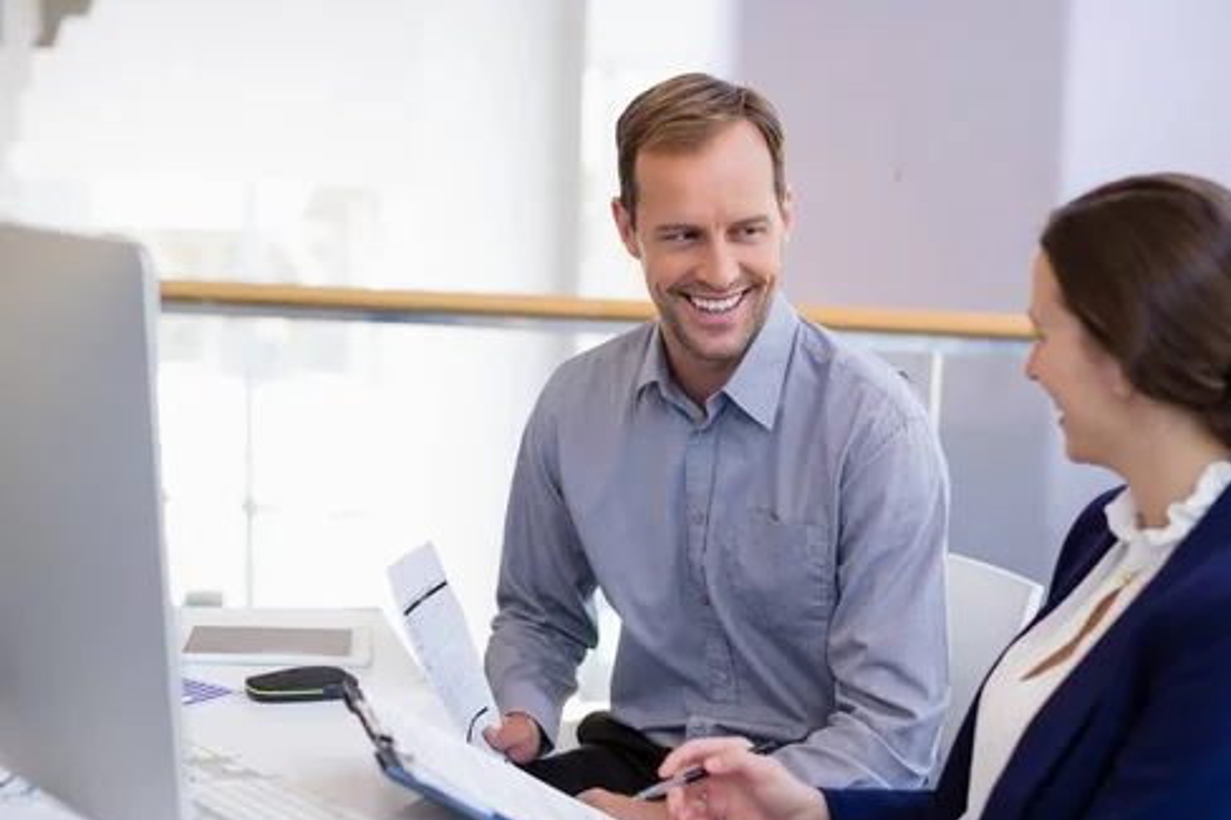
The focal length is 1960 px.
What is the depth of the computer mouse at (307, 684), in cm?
178.4
